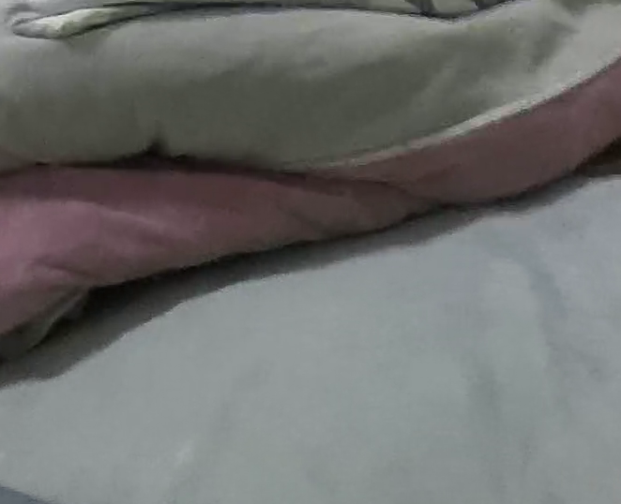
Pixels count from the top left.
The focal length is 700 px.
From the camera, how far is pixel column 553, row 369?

It's roughly 210 millimetres from the lens.

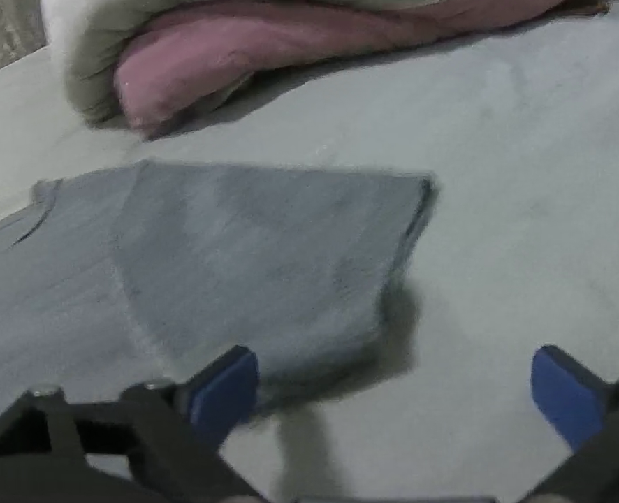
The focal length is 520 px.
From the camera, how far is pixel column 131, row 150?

It's roughly 404 millimetres from the lens.

